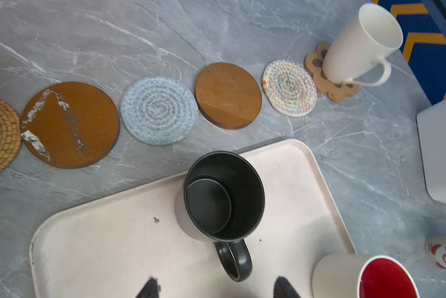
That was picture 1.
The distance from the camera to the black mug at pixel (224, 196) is 12.3 inches.
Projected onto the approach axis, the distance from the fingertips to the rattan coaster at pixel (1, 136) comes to 7.6 inches.
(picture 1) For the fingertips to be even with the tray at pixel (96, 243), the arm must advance 5.3 inches.
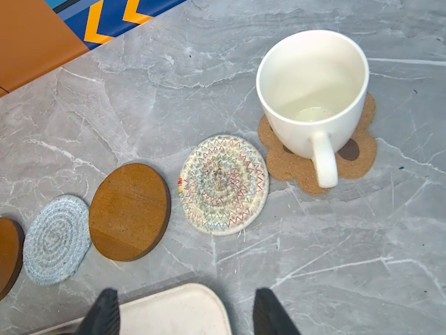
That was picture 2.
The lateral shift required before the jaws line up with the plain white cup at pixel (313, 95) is 4.9 inches to the right.
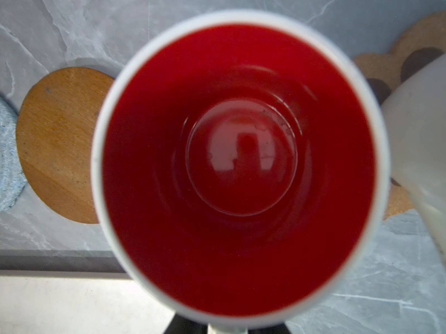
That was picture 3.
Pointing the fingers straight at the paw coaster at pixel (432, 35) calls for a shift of 5.0 inches to the right and 4.0 inches up.
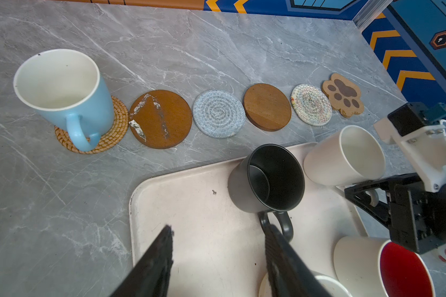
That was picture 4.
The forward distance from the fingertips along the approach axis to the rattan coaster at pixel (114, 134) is 8.2 inches.
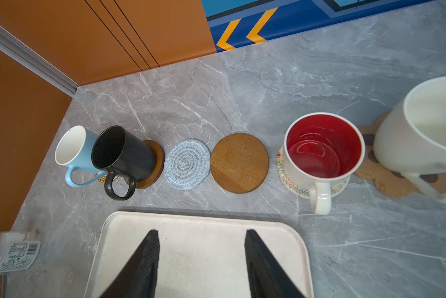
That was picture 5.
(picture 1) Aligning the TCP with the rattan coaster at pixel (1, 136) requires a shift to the left.
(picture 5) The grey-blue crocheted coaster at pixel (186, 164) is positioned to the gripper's left.
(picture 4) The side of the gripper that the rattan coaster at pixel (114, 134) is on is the left.
